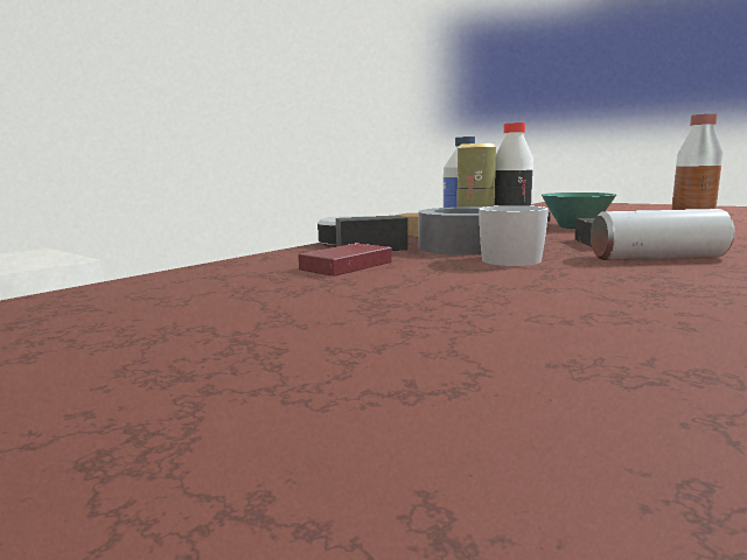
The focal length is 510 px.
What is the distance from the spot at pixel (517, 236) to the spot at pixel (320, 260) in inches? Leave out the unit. 8
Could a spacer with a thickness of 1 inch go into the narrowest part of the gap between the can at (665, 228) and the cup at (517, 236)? yes
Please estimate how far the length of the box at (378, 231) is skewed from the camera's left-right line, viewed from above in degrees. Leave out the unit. 13
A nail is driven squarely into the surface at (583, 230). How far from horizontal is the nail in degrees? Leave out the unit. 0
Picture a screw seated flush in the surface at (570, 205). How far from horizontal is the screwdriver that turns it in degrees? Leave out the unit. 31
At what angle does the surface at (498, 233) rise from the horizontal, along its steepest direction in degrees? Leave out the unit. 86
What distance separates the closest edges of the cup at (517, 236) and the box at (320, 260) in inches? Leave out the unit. 4
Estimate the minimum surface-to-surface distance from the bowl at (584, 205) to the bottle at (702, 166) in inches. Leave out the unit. 4
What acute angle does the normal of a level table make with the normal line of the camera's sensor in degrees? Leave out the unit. 77
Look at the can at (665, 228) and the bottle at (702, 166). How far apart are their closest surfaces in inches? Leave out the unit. 4
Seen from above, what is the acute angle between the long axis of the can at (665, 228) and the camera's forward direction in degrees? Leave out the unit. 90
